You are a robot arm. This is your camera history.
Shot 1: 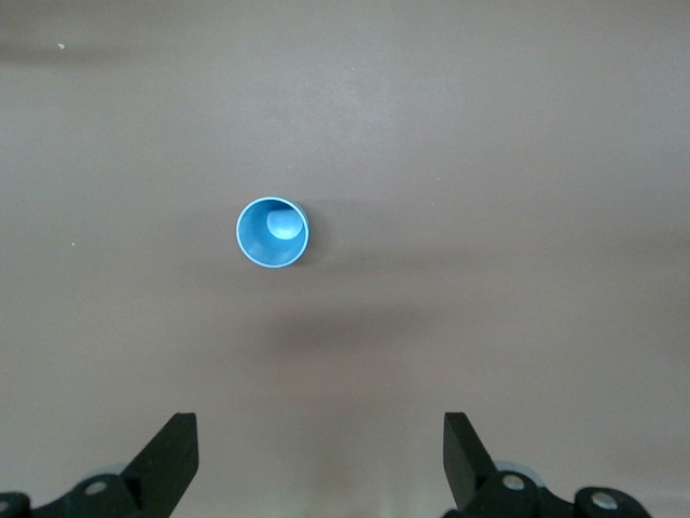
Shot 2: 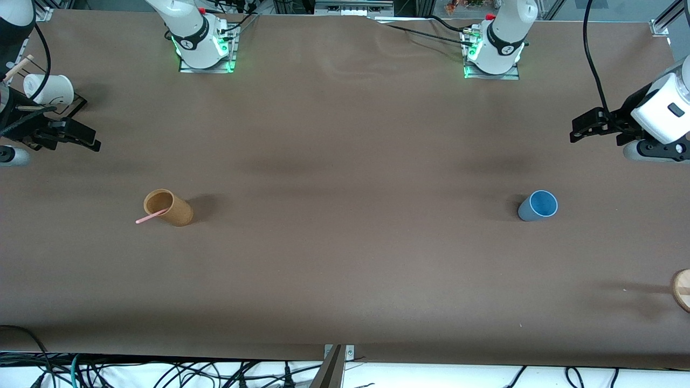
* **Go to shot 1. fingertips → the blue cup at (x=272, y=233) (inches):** 16.2
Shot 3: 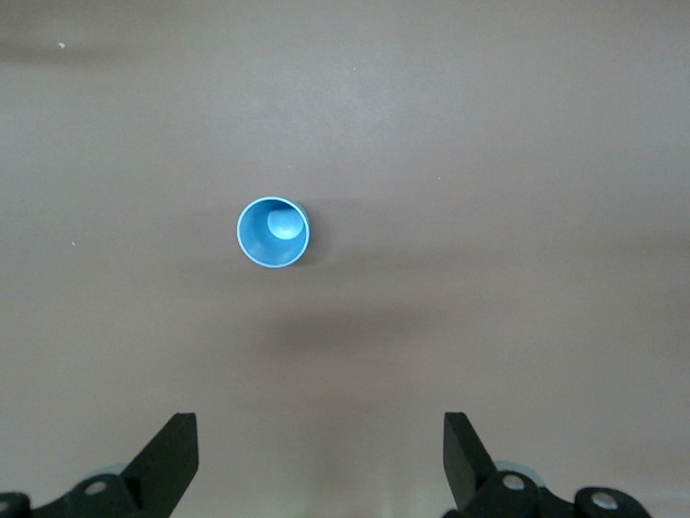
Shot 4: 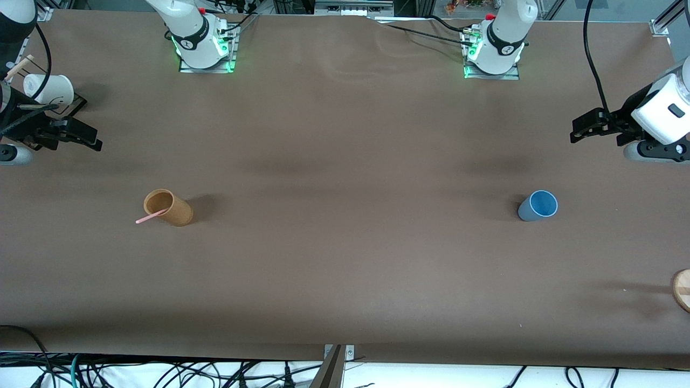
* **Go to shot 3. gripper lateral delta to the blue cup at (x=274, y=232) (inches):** left 3.5
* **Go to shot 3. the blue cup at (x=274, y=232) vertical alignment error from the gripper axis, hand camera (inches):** up 2.7
